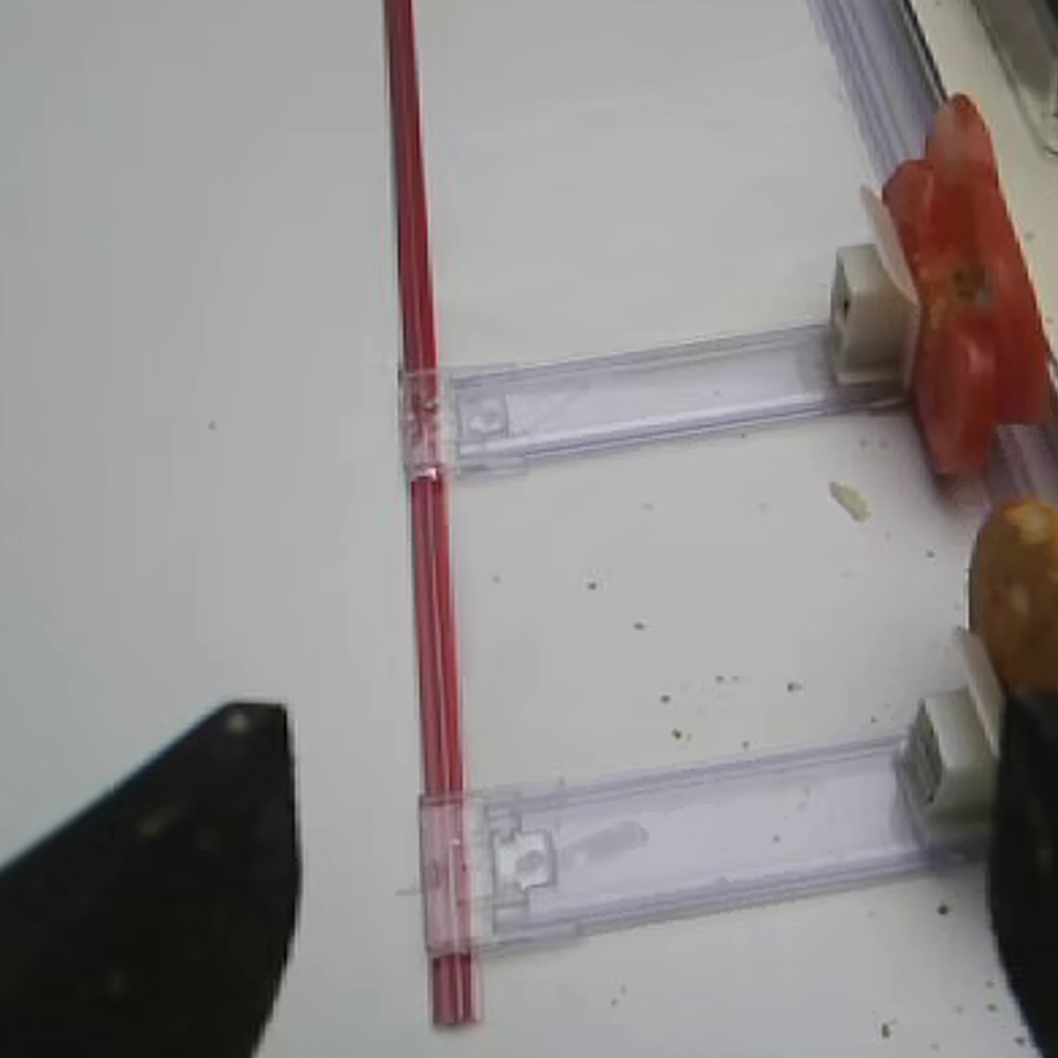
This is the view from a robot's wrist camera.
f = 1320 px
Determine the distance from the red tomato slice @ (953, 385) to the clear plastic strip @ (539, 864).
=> around 6.4 inches
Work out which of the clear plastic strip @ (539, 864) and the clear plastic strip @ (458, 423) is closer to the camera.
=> the clear plastic strip @ (539, 864)
